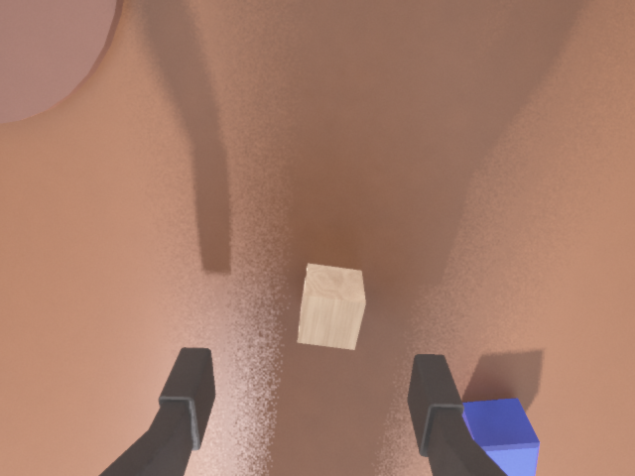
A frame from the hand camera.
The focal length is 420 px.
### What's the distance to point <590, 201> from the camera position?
131mm

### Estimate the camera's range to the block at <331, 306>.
129mm

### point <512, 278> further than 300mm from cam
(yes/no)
no

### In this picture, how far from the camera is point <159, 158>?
128mm

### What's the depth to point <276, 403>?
176mm

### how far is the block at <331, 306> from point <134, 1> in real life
100mm

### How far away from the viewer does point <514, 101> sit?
118mm

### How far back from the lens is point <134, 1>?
109mm

